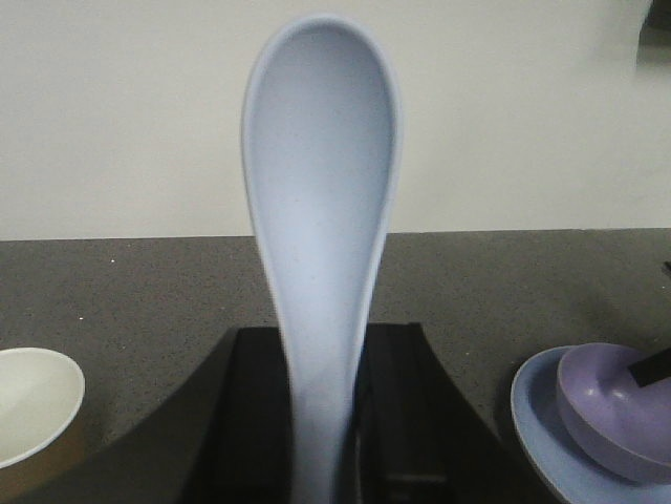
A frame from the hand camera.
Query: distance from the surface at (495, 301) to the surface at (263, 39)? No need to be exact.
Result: My estimate is 0.42 meters.
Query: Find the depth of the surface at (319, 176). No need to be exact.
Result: It's roughly 0.11 meters from the lens.
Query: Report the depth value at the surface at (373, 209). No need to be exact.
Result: Around 0.11 meters.
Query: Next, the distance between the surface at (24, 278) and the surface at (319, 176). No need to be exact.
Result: Around 0.61 meters, point to point.
